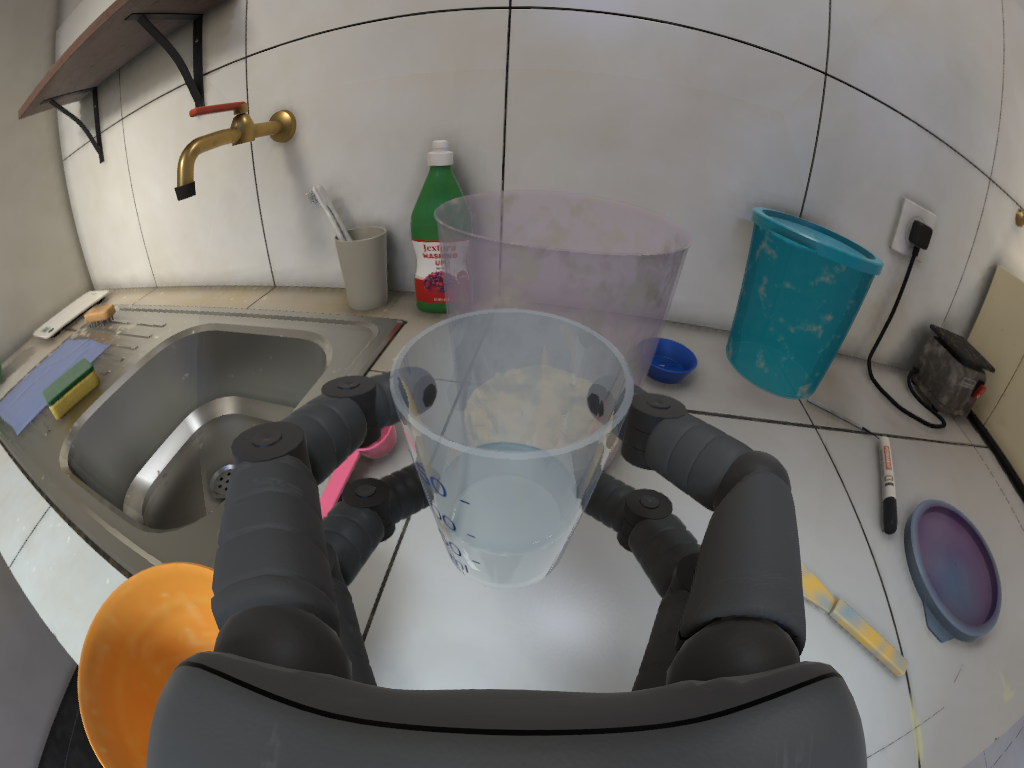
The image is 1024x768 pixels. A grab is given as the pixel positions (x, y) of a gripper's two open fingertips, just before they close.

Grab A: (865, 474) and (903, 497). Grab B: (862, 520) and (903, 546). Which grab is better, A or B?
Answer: A

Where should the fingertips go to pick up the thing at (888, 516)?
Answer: [[867, 476], [900, 492]]

